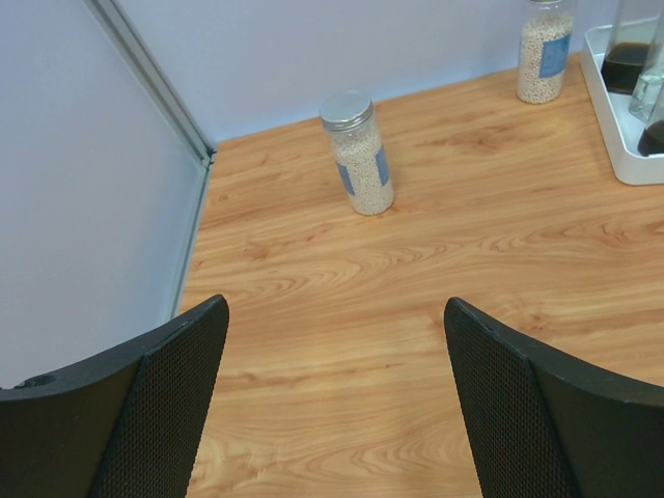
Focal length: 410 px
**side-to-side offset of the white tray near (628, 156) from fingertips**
30.8cm to the right

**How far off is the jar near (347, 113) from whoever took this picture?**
Roughly 42.3cm

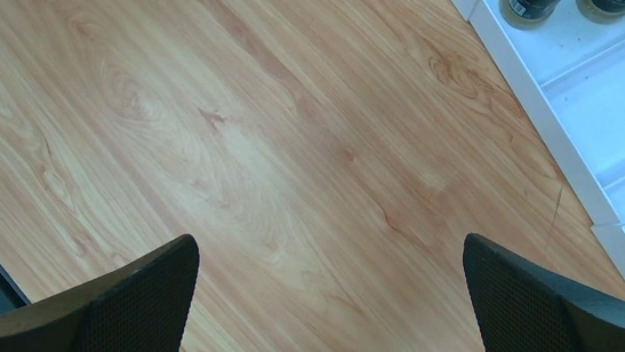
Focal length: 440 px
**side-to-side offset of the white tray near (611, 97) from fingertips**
20.7cm to the right

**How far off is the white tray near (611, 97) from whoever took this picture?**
Roughly 32.5cm

